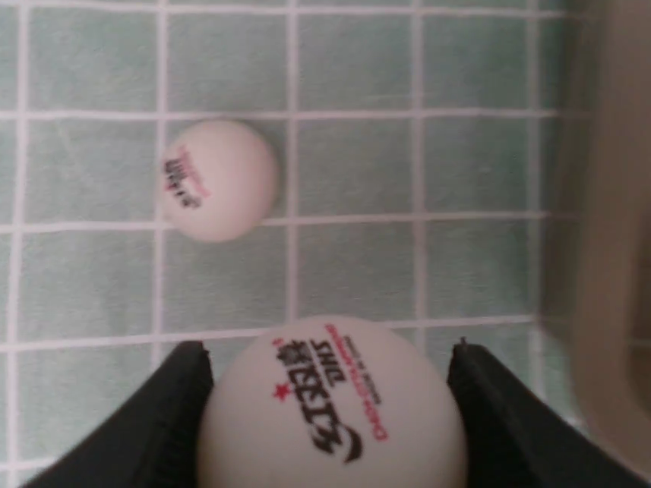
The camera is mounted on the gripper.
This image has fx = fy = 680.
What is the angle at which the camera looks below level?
about 80 degrees

